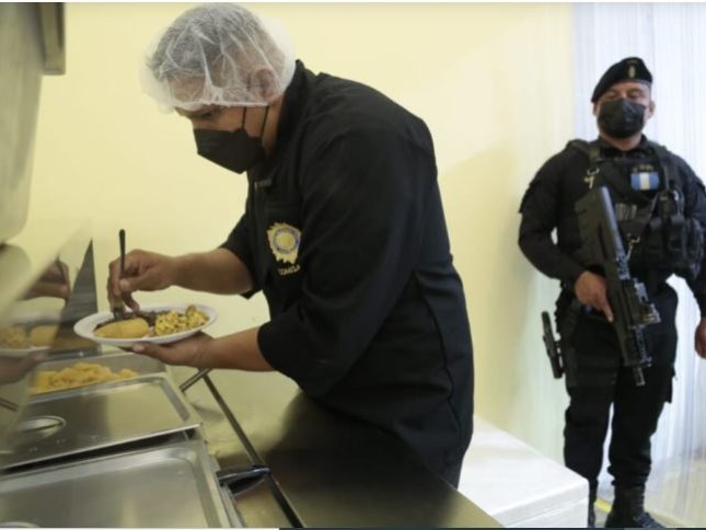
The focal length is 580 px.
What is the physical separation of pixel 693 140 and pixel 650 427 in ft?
3.17

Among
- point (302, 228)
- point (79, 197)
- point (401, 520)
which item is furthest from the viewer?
point (79, 197)

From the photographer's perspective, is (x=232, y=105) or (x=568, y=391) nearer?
(x=232, y=105)

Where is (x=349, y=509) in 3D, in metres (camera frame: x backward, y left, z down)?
(-0.67, 0.00, 0.28)

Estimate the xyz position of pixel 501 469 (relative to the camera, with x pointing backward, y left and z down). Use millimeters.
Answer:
(-1536, -394, 540)

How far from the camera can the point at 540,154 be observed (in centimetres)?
210

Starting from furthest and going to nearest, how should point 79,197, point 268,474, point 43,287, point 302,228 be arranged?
point 79,197 → point 302,228 → point 268,474 → point 43,287

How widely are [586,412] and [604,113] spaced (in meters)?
0.97

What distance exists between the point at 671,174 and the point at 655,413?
778 mm

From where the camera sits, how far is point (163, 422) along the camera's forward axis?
2.87ft

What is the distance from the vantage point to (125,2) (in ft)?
5.04

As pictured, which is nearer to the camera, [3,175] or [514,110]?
[3,175]

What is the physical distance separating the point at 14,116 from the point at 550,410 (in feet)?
6.98

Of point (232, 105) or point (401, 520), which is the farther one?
point (232, 105)

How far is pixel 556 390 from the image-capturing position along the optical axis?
88.6 inches

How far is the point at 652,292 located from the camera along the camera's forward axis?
1859 mm

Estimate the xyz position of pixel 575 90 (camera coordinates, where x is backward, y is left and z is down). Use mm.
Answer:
(-2077, -798, -627)

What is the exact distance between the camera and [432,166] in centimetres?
88

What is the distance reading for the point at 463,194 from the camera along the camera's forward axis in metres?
2.01

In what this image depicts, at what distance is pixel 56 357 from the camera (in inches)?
48.7

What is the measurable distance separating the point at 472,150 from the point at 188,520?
1632mm

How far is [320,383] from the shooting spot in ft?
2.85

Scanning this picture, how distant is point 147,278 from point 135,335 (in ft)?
0.88
